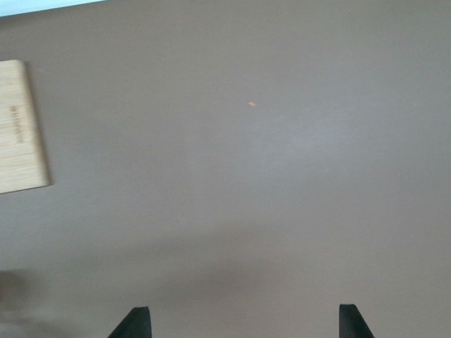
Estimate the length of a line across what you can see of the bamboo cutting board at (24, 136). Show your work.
Real size ~ 22.8 cm
Edges: (24, 68), (24, 188)
Size in the image = 188 - 68 = 120 px
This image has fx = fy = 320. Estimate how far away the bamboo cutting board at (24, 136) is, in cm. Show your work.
Distance = focal length * real size / size in the image = 320 * 22.8 / 120 = 60.8 cm
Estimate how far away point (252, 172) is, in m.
0.625
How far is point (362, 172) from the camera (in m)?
0.629
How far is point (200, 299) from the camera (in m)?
0.636
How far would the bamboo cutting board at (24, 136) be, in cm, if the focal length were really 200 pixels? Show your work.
Distance = focal length * real size / size in the image = 200 * 22.8 / 120 = 38.0 cm
